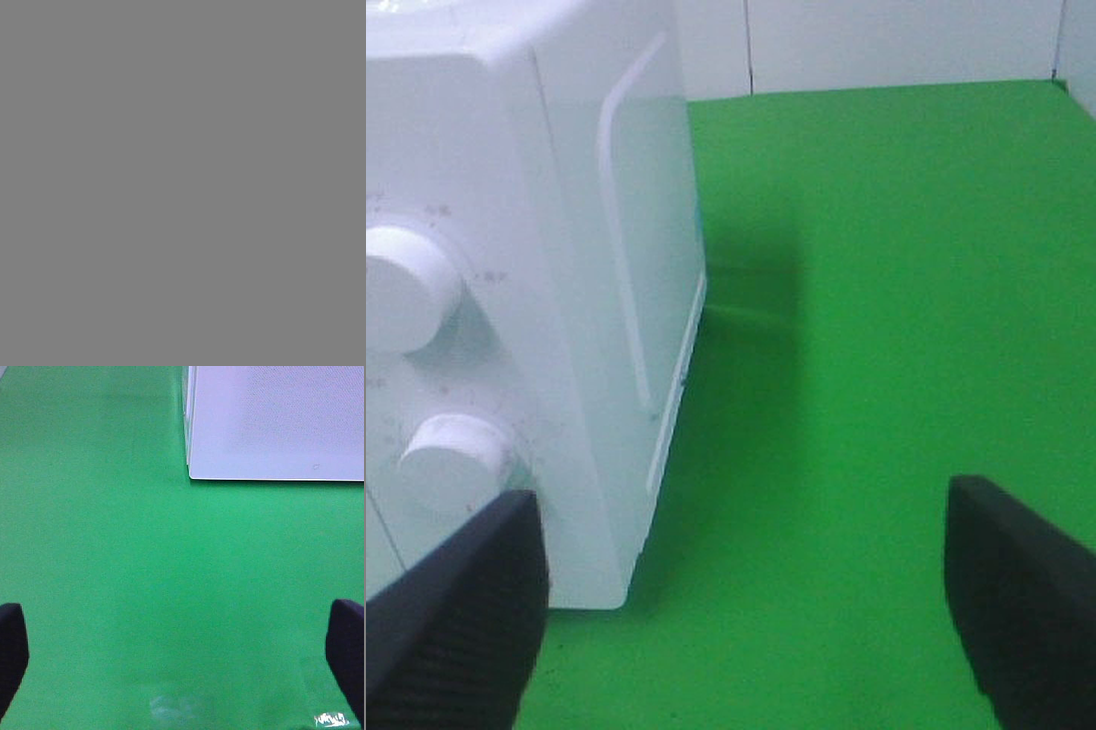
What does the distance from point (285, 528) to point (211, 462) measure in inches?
4.34

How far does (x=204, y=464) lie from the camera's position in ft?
1.646

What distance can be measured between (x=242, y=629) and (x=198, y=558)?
0.083 metres

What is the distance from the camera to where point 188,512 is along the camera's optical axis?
46.6 centimetres

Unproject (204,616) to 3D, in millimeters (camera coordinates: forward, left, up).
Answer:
(375, -19, -56)

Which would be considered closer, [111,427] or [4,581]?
[4,581]

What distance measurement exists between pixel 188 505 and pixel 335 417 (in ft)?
0.575

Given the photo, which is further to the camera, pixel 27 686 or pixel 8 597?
pixel 8 597

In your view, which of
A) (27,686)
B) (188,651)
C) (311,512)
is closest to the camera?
(27,686)

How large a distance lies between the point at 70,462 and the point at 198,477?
0.144m

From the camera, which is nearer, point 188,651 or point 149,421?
point 188,651

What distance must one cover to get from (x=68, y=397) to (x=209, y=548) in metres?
0.335

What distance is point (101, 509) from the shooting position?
0.465 m

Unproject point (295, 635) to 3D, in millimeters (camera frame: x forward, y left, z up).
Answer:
(368, -91, -70)

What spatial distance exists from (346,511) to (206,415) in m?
0.180

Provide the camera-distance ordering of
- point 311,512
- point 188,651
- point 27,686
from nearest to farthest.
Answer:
point 27,686 < point 188,651 < point 311,512

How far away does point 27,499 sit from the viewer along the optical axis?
47.0 cm

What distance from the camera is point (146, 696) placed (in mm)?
324

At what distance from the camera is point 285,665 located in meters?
0.349

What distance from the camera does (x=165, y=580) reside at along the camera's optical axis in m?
0.400

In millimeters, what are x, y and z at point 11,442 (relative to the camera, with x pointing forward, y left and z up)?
(541, 199, 122)

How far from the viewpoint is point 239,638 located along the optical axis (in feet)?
1.189

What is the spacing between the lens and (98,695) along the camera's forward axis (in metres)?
0.324
